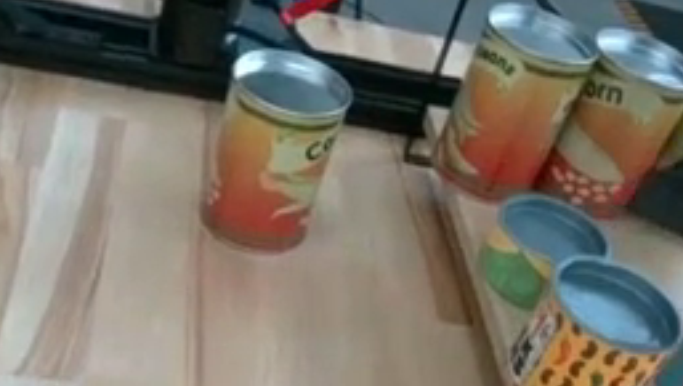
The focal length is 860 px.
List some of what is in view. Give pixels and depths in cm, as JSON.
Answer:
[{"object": "cans", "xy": [599, 342], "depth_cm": 38.4}]

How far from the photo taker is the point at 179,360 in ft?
1.42

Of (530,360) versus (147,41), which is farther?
(147,41)

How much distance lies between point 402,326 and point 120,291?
0.530ft

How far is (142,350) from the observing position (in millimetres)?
430

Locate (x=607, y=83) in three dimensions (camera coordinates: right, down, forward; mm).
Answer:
(152, -61, 519)

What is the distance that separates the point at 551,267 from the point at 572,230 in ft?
0.14

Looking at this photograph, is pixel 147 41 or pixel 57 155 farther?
pixel 147 41

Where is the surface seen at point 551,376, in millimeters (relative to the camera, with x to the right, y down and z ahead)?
(98, 86, 406)

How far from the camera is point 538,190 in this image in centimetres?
55.9

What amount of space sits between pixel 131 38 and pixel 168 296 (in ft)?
0.86

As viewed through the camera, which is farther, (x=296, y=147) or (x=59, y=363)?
(x=296, y=147)

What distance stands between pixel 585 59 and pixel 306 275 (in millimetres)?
200

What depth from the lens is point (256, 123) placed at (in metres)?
0.47

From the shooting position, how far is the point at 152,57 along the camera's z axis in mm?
634

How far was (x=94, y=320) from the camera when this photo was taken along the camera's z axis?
1.431ft

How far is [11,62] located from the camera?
0.61m

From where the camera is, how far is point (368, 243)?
554 millimetres
